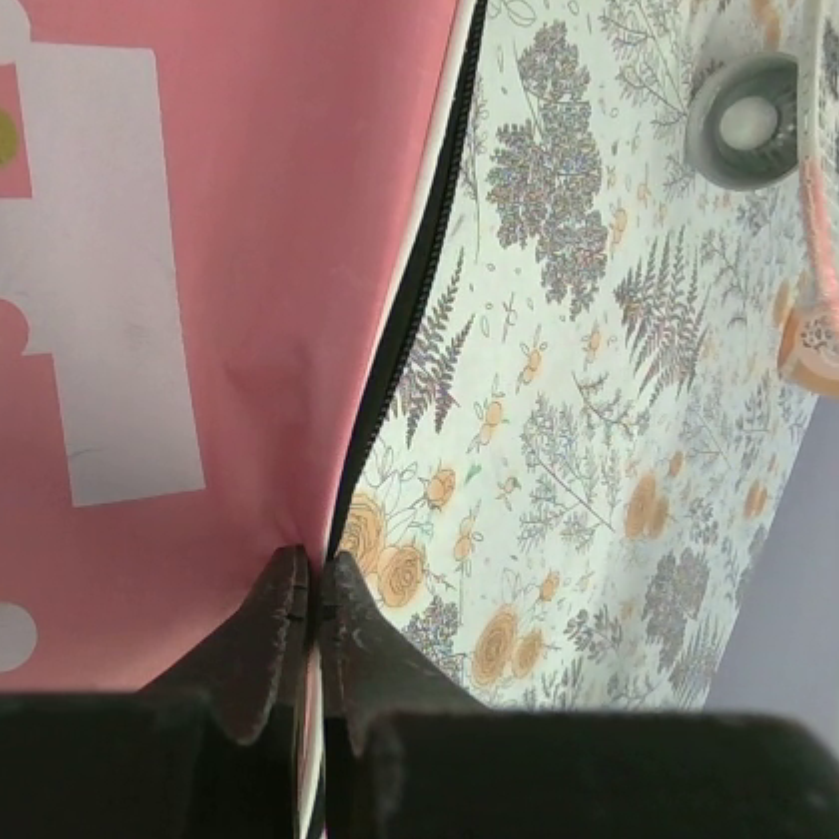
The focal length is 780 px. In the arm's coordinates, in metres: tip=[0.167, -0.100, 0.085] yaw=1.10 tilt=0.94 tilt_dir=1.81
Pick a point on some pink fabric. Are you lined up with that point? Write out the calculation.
Pink fabric: at (294, 84)
Spot straight below the gripper: (229, 532)
Error right in the image ≈ 0.017 m
Error up in the image ≈ 0.088 m
Image right, in the arm's axes = (cos(yaw), sin(yaw)) = (cos(1.10), sin(1.10)) = (0.454, 0.891)
Image up, in the arm's axes = (-sin(yaw), cos(yaw)) = (-0.891, 0.454)
Move = error right · image right + error up · image up = 0.017 · (0.454, 0.891) + 0.088 · (-0.891, 0.454) = (-0.071, 0.055) m
Target = tip + move = (0.167, -0.100) + (-0.071, 0.055) = (0.096, -0.045) m
Length of the move = √((-0.071)² + 0.055²) = 0.090 m
Lined up (within 0.02 m)? 0.090 ≥ 0.02, so no
